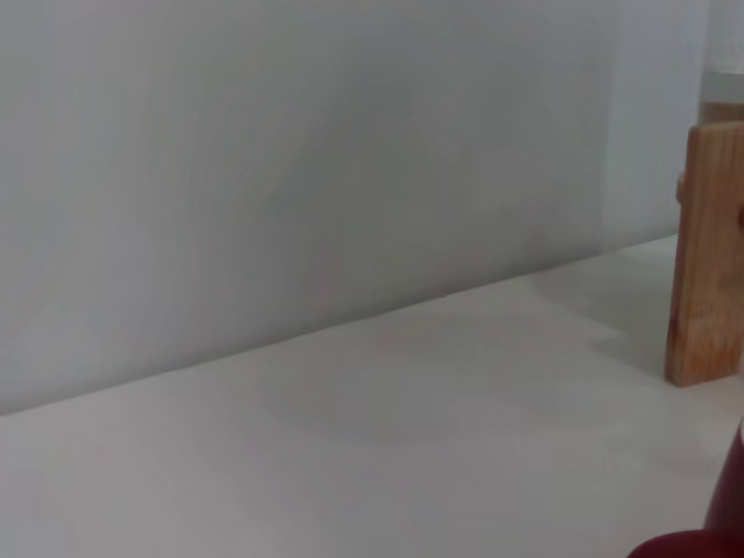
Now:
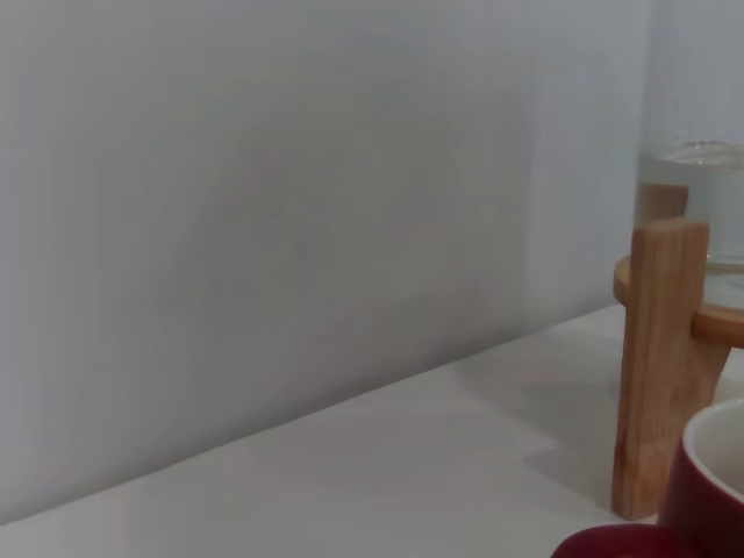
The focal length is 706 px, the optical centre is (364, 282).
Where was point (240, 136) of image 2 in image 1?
[345, 62]
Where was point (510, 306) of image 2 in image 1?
[582, 227]
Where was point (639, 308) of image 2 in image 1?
[693, 199]
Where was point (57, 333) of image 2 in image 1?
[201, 224]
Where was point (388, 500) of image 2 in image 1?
[468, 370]
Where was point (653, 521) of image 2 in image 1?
[700, 388]
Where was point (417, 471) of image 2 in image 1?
[493, 351]
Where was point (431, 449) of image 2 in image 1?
[506, 336]
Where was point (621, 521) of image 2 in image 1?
[673, 388]
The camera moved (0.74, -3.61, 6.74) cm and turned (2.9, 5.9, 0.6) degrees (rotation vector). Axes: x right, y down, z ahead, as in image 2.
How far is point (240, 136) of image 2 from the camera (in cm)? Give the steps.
Same point in image 1: (345, 62)
Lens distortion: small
Corrected for the turn = (345, 62) rotated by (-2.9, -5.9, -0.6) degrees = (270, 100)
Disparity in y = 100 - 136 = -36 px
Pixels from centre = 100 - 282 = -182 px
Depth = (focal length · move down - pixels from centre · move ahead) / disparity = (706 · (-3.61) - (-182) · 6.74) / (-36) = (-2548.66 - (-1226.68)) / (-36) = -1321.98 / (-36) = 36.7 cm
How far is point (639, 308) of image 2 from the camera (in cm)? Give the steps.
Same point in image 1: (693, 199)
Lens distortion: small
Corrected for the turn = (693, 199) rotated by (-2.9, -5.9, -0.6) degrees = (606, 235)
Disparity in y = 235 - 308 = -73 px
Pixels from centre = 235 - 282 = -47 px
Depth = (focal length · move down - pixels from centre · move ahead) / disparity = (706 · (-3.61) - (-47) · 6.74) / (-73) = (-2548.66 - (-316.78)) / (-73) = -2231.88 / (-73) = 30.6 cm
